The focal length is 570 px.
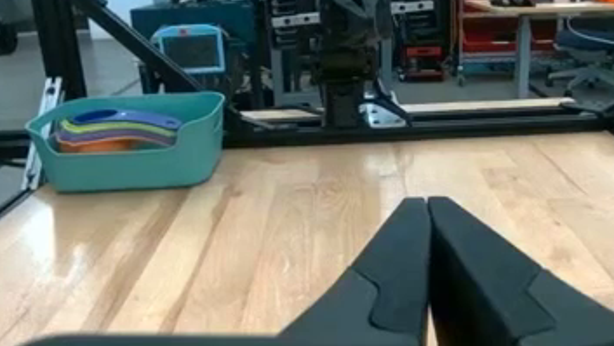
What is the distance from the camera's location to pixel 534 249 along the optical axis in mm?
455

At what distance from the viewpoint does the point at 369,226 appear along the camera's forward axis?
0.517 m

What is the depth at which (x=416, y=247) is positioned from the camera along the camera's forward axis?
0.264 feet

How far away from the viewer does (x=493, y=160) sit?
644mm

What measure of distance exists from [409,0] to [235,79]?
2263mm

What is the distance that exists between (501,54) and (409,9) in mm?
3366

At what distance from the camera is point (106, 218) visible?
0.575 metres

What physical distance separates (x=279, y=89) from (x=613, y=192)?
2.413 m

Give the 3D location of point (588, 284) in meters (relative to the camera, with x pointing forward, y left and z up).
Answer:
(0.405, -0.209, -0.083)

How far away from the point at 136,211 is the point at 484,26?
11.431 feet

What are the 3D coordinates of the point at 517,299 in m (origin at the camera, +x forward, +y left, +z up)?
(0.064, -0.024, -0.015)

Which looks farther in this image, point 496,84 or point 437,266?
point 496,84

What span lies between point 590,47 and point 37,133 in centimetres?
347.8

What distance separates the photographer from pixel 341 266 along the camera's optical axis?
0.457 m

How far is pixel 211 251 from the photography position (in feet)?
1.627

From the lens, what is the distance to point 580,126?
0.711 metres

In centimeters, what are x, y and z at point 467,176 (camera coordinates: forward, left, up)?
(60.6, -17.6, -0.4)

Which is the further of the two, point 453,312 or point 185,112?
point 185,112

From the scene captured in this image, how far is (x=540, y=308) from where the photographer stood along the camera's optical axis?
0.204 feet

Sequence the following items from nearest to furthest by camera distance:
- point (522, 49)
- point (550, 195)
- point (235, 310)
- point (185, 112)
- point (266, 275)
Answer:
point (235, 310), point (266, 275), point (550, 195), point (185, 112), point (522, 49)

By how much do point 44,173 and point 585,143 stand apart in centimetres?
64.9

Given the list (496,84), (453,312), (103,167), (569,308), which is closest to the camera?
(569,308)

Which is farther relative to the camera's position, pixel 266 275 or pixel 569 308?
pixel 266 275
